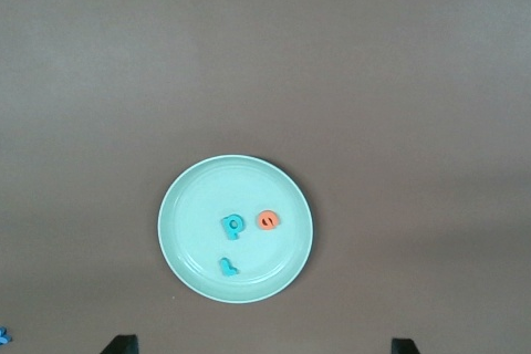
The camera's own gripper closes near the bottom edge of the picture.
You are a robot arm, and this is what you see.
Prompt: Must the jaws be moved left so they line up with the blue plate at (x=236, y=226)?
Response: yes

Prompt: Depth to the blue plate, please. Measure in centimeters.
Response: roughly 56.7 centimetres

